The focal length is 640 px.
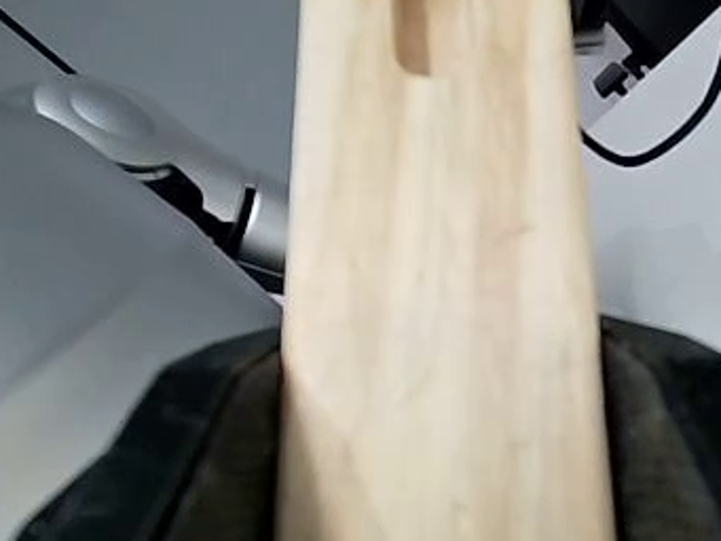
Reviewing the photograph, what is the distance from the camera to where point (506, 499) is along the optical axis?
2.81 inches

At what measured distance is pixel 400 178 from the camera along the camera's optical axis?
88mm

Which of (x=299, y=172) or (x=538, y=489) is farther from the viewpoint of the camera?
(x=299, y=172)

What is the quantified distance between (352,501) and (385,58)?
0.06 meters

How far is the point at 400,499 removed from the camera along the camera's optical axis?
0.238 ft

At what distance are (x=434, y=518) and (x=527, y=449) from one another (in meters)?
0.01

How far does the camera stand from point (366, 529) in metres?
0.07

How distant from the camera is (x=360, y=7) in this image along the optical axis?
97 millimetres

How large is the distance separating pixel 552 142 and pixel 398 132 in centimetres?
2.1

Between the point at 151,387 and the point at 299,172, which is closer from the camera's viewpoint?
the point at 151,387

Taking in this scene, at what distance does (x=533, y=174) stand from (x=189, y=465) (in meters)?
0.06

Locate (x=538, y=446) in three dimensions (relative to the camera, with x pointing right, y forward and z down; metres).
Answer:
(0.021, 0.073, 0.021)

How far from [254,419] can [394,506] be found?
19mm

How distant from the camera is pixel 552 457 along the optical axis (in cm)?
7.2

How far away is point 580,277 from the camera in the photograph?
0.257 feet

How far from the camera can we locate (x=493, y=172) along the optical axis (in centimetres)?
8.6

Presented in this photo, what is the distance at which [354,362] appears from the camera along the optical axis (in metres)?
0.08

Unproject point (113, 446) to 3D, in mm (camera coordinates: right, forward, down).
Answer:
(-23, 62, 17)

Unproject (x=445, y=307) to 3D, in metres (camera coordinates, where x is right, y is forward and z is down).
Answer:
(0.011, 0.080, 0.005)

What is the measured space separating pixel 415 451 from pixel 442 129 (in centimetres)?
4.4
